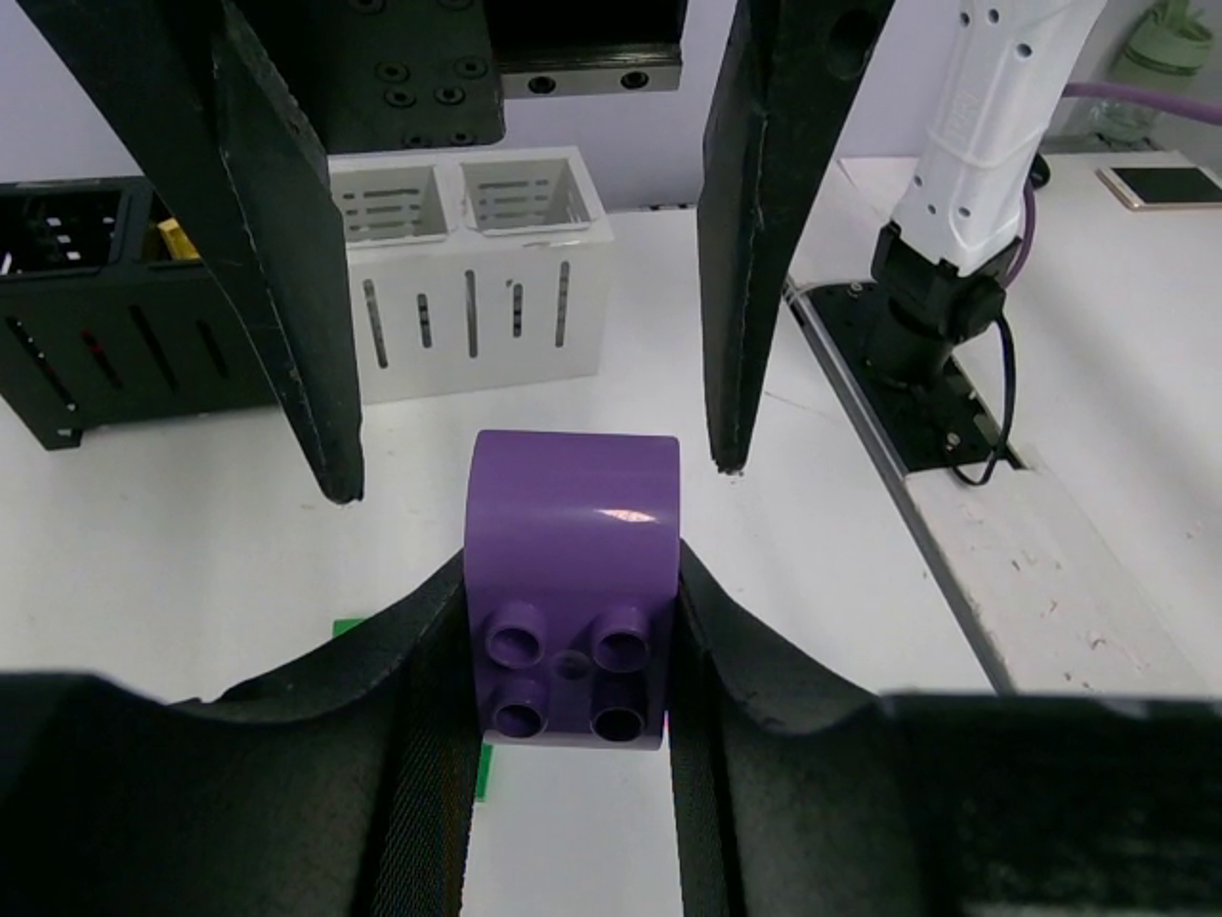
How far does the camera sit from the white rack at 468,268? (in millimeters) 464 millimeters.
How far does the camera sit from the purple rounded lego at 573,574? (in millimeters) 111 millimeters.
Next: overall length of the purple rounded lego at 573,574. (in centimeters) Best guess, 5 centimeters.
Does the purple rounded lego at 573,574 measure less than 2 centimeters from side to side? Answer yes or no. No
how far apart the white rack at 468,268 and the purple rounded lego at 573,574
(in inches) approx 15 inches
